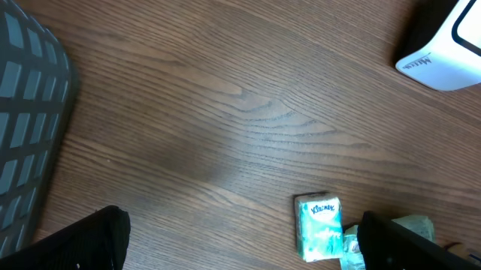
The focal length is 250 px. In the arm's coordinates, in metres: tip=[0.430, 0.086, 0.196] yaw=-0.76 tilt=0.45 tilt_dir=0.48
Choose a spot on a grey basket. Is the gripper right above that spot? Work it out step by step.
Grey basket: at (39, 82)
Spot straight below the gripper: (214, 158)
Error right in the picture: about -0.138 m
Error up in the picture: about 0.071 m
Picture right, in the arm's axes = (cos(yaw), sin(yaw)) = (cos(-0.76), sin(-0.76)) = (0.725, -0.689)
Picture up, in the arm's axes = (-sin(yaw), cos(yaw)) = (0.689, 0.725)
Move = error right * picture right + error up * picture up = -0.138 * (0.725, -0.689) + 0.071 * (0.689, 0.725) = (-0.051, 0.147) m
New position = tip + move = (0.430, 0.086) + (-0.051, 0.147) = (0.379, 0.233) m
Length of the move = sqrt((-0.051)^2 + 0.147^2) = 0.156 m
Lined up (within 0.02 m)? 0.156 >= 0.02, so no
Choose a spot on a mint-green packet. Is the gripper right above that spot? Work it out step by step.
Mint-green packet: at (318, 207)
Spot straight below the gripper: (214, 158)
Error right in the picture: about 0.120 m
Error up in the picture: about -0.055 m
Picture right, in the arm's axes = (cos(yaw), sin(yaw)) = (cos(-0.76), sin(-0.76)) = (0.725, -0.689)
Picture up, in the arm's axes = (-sin(yaw), cos(yaw)) = (0.689, 0.725)
Move = error right * picture right + error up * picture up = 0.120 * (0.725, -0.689) + (-0.055) * (0.689, 0.725) = (0.049, -0.123) m
New position = tip + move = (0.430, 0.086) + (0.049, -0.123) = (0.479, -0.037) m
Length of the move = sqrt(0.049^2 + (-0.123)^2) = 0.132 m
Lined up (within 0.02 m)? 0.132 >= 0.02, so no
